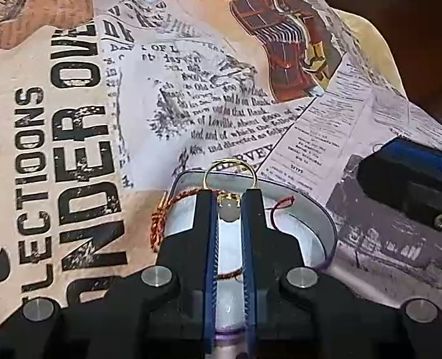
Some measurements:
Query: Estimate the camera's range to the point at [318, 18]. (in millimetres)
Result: Looks like 446 mm.
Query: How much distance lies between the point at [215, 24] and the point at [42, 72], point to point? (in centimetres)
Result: About 24.0 cm.
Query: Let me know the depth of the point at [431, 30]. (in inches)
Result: I'd say 64.6 in.
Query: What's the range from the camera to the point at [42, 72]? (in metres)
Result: It's 0.273 m away.
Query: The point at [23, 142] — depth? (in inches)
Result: Close to 9.7 in.
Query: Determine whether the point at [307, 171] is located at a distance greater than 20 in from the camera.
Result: No
